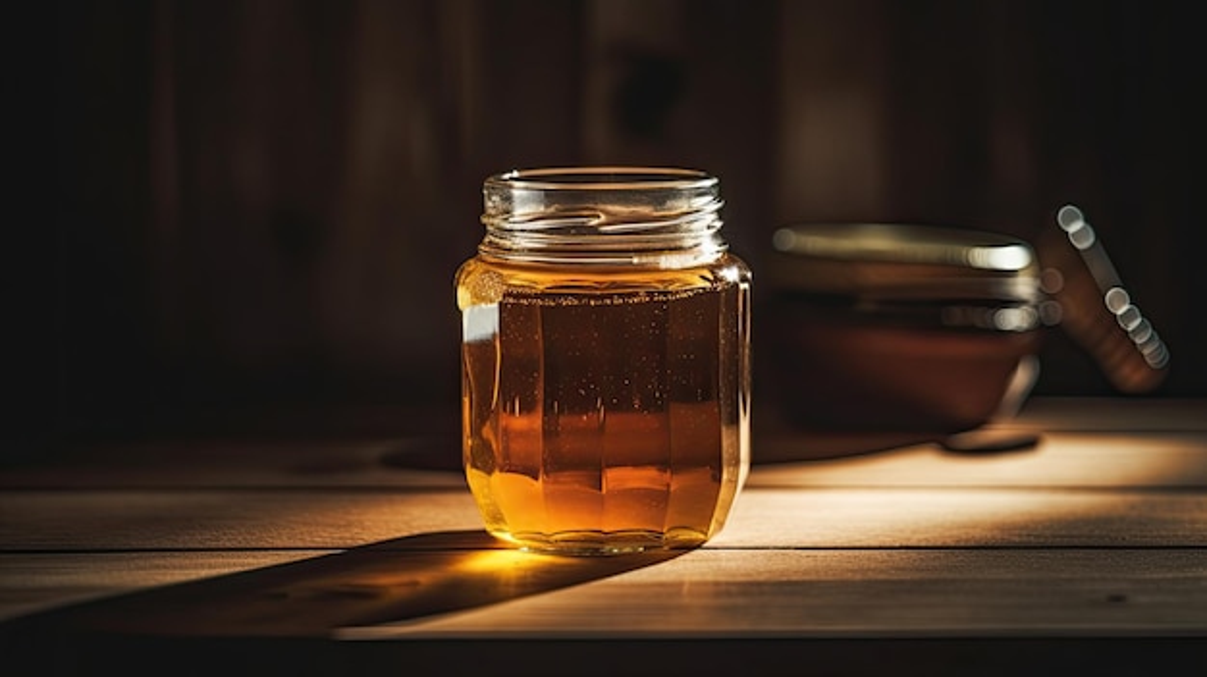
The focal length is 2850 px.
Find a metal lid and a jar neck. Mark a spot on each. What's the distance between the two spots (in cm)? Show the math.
Metal lid: at (903, 263), depth ~ 91.8 cm
Jar neck: at (602, 216), depth ~ 75.5 cm
Difference in the image plane ~ 9.7 cm
Depth difference = 91.8 - 75.5 = 16.3 cm
Straight-line distance = sqrt(difference in the image plane**2 + depth difference**2) = sqrt(9.7**2 + 16.3**2) = 19.0 cm
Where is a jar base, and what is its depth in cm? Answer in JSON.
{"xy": [604, 541], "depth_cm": 75.7}
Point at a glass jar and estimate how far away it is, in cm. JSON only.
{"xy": [606, 361], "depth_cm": 74.9}
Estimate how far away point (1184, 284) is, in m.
1.028
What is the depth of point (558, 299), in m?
0.751
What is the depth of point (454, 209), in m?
1.017
